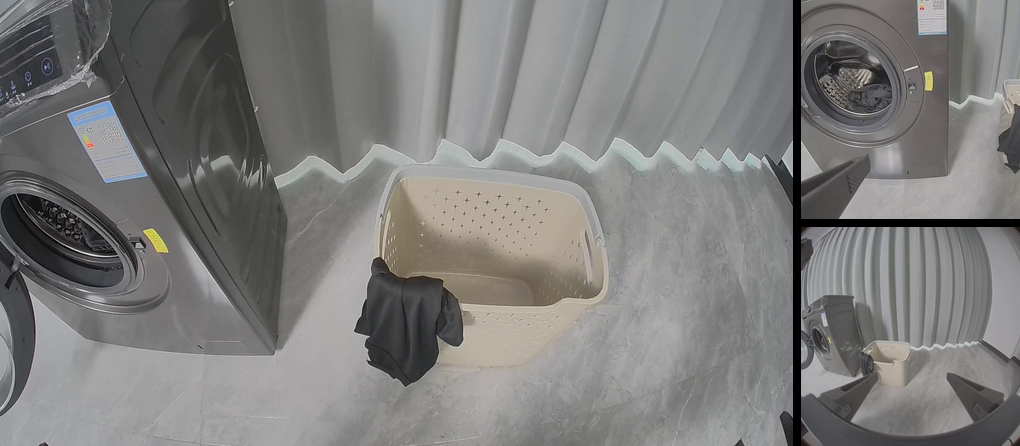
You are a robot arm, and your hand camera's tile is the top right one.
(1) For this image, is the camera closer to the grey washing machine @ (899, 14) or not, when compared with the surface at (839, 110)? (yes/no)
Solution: Yes
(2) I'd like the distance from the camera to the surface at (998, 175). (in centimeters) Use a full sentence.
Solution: The surface at (998, 175) has a depth from the camera of 64 centimeters.
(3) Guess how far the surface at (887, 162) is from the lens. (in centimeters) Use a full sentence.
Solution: The surface at (887, 162) lies at roughly 62 centimeters from the camera.
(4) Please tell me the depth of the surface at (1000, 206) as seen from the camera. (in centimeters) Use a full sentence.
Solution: Looking through the camera, the surface at (1000, 206) is about 52 centimeters away.
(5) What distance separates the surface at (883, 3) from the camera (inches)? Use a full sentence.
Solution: From the lens, the surface at (883, 3) is about 12 inches away.
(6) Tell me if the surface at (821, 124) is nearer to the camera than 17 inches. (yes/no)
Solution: No
